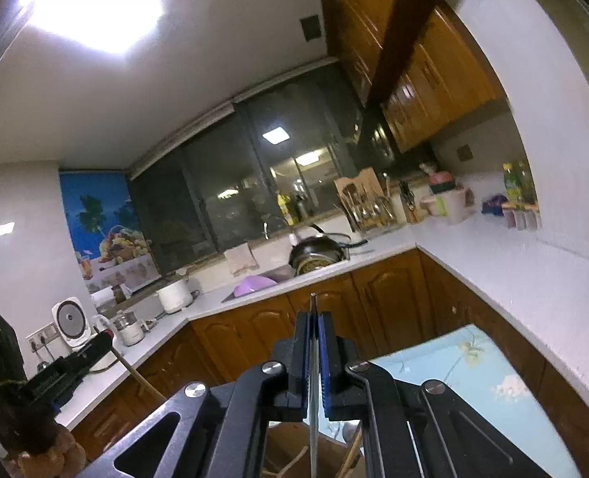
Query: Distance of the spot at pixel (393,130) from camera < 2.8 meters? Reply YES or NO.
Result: YES.
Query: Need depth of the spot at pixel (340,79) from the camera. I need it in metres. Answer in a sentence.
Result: From the lens, the spot at pixel (340,79) is about 1.73 meters away.
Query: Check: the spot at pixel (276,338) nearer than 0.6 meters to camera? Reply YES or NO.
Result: NO.
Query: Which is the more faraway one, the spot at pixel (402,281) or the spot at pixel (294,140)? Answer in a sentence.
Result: Comparing how far the spot at pixel (402,281) and the spot at pixel (294,140) are from the camera, the farther is the spot at pixel (294,140).
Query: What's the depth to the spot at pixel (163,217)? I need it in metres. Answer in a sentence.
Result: The z-distance from the camera to the spot at pixel (163,217) is 2.17 meters.
